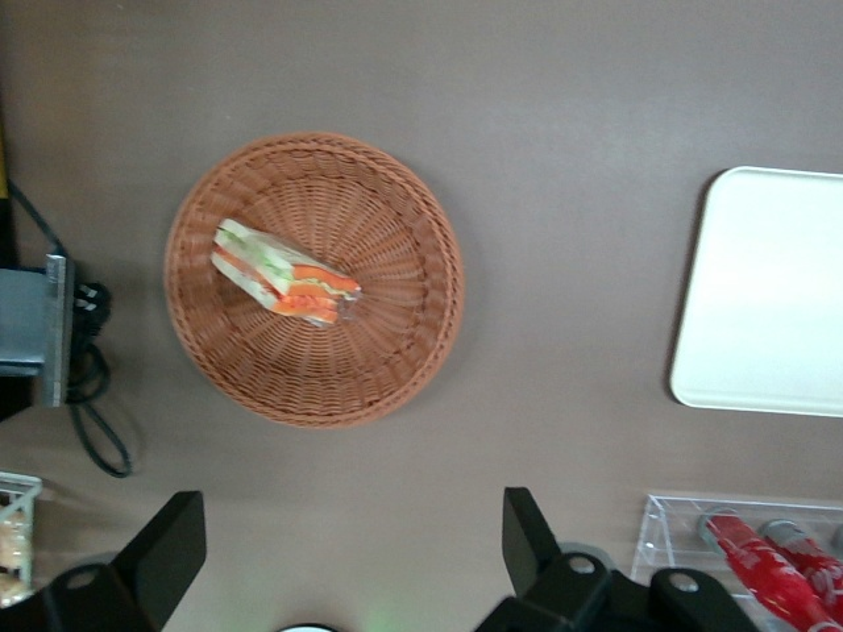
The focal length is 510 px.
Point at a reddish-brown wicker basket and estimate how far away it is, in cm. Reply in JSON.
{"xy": [395, 341], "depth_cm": 55.5}
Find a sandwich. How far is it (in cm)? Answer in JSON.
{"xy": [285, 274], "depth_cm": 43.5}
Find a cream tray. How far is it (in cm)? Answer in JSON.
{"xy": [771, 289], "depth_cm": 55.8}
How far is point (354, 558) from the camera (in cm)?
63.3
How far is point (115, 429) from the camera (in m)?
0.590
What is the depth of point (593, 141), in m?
0.524
